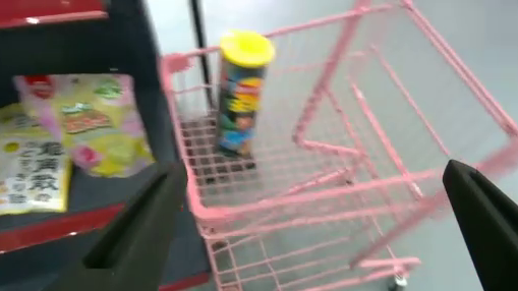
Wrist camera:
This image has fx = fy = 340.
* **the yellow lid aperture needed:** 7.1cm
